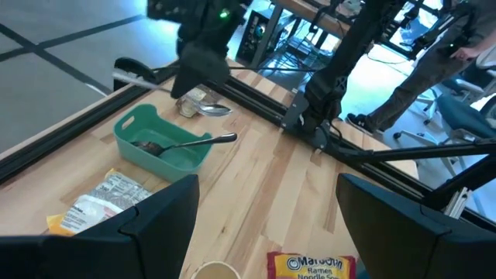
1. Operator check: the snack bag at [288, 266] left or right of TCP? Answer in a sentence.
To center on the snack bag at [288, 266], the arm must translate right.
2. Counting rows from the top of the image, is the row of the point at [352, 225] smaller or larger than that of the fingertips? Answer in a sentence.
The row number is larger for the point at [352, 225].
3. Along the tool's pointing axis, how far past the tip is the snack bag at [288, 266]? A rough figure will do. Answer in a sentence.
Depth-wise, along the approach, the snack bag at [288, 266] lies in front of the fingers by 19 centimeters.
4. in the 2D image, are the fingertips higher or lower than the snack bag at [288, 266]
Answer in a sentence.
The fingertips are higher in the 2D image.
